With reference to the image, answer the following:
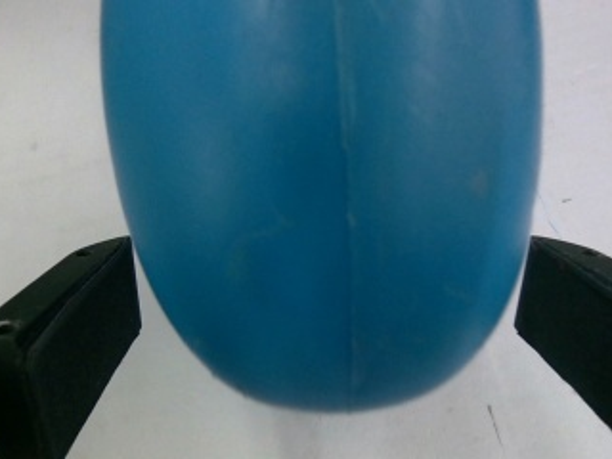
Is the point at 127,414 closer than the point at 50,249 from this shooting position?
Yes

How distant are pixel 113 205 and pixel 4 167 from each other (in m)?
0.071

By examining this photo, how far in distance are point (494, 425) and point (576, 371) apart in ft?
0.372

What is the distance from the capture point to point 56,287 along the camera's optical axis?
70 mm

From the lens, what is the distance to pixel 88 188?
219mm

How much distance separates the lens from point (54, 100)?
0.241 m

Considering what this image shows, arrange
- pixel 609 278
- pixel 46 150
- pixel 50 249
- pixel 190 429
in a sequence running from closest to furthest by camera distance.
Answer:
1. pixel 609 278
2. pixel 190 429
3. pixel 50 249
4. pixel 46 150

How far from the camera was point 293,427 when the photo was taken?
0.176 metres

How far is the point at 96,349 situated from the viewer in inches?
2.94

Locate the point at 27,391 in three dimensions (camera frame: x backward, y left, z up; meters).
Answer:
(-0.056, 0.039, -0.023)

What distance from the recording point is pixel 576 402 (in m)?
0.180

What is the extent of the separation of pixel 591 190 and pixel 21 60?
0.339 m

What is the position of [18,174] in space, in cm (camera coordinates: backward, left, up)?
(-22.2, 15.9, 3.0)

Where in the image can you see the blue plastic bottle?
(324, 192)

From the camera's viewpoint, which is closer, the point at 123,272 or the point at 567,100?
the point at 123,272

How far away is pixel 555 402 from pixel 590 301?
0.435 ft

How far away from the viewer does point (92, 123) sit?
9.24 inches

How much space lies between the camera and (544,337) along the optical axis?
0.293 feet
